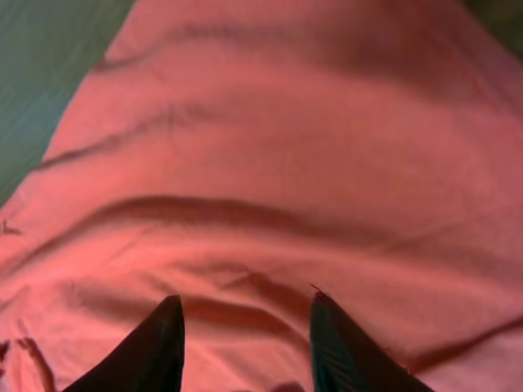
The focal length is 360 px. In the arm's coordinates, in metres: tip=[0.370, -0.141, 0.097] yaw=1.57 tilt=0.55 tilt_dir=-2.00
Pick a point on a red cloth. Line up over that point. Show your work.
Red cloth: pixel (310, 138)
Spot straight below the gripper: (346, 219)
Offset right in the picture ≈ -0.021 m
Offset up in the picture ≈ 0.041 m
Picture right, in the arm's axes = (cos(yaw), sin(yaw)) = (cos(1.57), sin(1.57)) = (0.001, 1.000)
Picture up, in the arm's axes = (-sin(yaw), cos(yaw)) = (-1.000, 0.001)
Move = offset right · picture right + offset up · picture up = -0.021 · (0.001, 1.000) + 0.041 · (-1.000, 0.001) = (-0.041, -0.021) m
Target = tip + move = (0.370, -0.141) + (-0.041, -0.021) = (0.329, -0.162) m
Distance to move = √((-0.041)² + (-0.021)²) = 0.046 m
Lined up before the move (within 0.02 m)? 0.046 ≥ 0.02, so no
